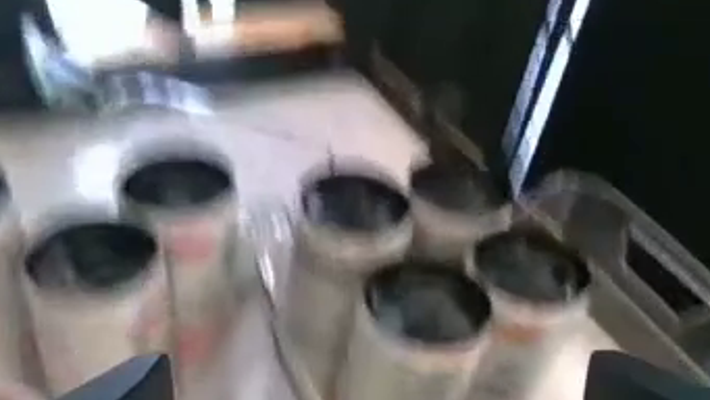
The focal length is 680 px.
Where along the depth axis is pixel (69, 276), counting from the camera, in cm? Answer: 26.6 cm
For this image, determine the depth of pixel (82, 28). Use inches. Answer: 28.8 in
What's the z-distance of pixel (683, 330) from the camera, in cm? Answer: 45.0 cm
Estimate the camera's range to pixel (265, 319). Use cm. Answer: 46.7 cm
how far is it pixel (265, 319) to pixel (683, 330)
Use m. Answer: 0.281 m
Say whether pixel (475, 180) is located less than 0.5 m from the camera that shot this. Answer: yes
